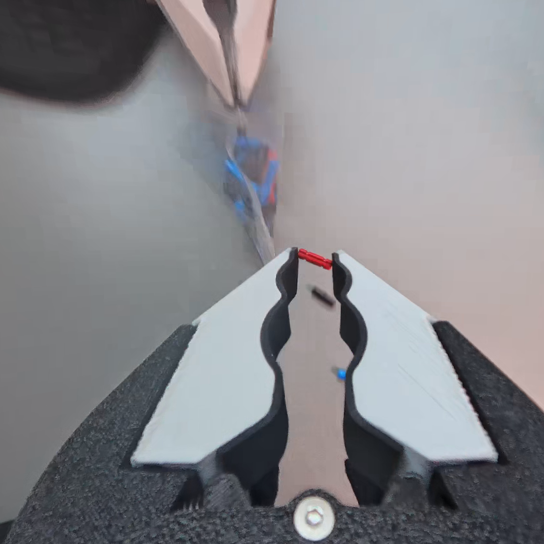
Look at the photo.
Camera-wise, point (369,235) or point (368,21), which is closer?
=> point (369,235)
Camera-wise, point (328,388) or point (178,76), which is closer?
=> point (328,388)
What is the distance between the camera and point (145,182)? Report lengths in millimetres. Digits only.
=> 253
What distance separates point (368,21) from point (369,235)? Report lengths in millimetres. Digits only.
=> 172
